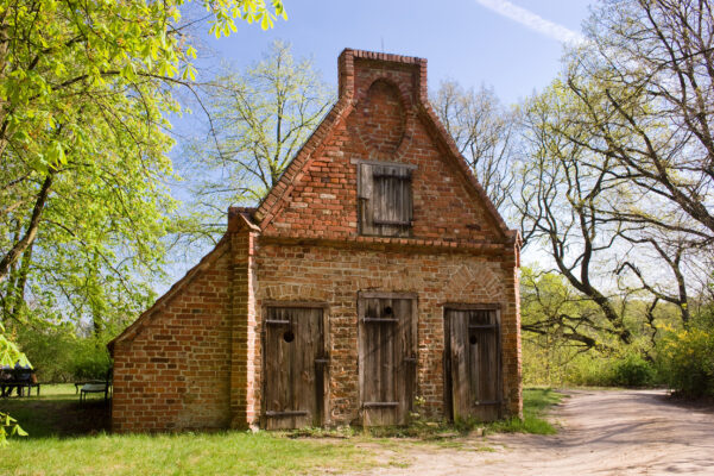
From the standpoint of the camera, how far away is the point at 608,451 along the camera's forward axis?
9.67m

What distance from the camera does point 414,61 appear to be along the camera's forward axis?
12812 millimetres

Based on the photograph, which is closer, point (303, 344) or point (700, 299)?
point (303, 344)

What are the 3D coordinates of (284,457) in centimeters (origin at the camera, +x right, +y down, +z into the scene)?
(-100, 301, 852)

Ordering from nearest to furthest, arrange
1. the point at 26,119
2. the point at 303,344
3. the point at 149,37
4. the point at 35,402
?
the point at 149,37
the point at 26,119
the point at 303,344
the point at 35,402

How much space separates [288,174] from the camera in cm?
1126

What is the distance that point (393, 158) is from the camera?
12.2 meters

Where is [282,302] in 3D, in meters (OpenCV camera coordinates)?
(-1.32, 1.14, 10.95)

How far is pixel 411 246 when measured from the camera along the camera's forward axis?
11.9m

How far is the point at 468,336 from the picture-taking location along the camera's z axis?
12.2m

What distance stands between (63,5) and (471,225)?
8.06 metres

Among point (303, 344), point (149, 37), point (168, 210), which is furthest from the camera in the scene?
point (168, 210)

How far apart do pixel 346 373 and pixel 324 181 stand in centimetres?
354

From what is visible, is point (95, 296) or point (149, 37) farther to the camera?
point (95, 296)

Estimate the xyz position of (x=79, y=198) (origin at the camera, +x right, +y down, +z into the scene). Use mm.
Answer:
(-6910, -989, 15406)

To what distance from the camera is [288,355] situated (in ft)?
35.8

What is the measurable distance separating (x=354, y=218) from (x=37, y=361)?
57.4 ft

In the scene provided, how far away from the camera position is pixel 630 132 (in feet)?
67.8

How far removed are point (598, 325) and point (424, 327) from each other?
1971cm

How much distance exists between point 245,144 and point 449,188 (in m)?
15.6

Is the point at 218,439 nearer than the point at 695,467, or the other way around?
the point at 695,467

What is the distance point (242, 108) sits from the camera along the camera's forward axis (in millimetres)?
26031

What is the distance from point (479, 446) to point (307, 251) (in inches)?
174
